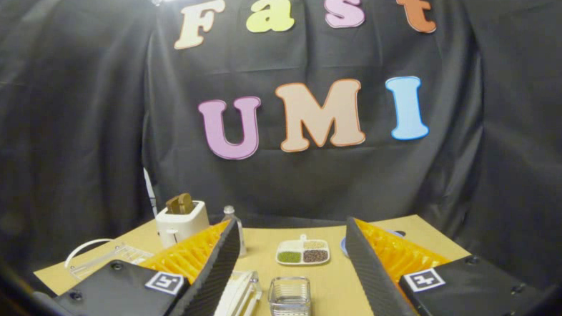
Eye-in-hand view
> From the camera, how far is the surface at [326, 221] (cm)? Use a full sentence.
The camera sees the surface at [326, 221] at a depth of 95.8 cm.
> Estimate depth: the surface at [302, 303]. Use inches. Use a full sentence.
In this image, the depth of the surface at [302, 303] is roughly 15.2 in.
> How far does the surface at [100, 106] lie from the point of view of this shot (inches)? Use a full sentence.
In this image, the depth of the surface at [100, 106] is roughly 30.6 in.
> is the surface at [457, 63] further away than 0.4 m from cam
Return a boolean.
true
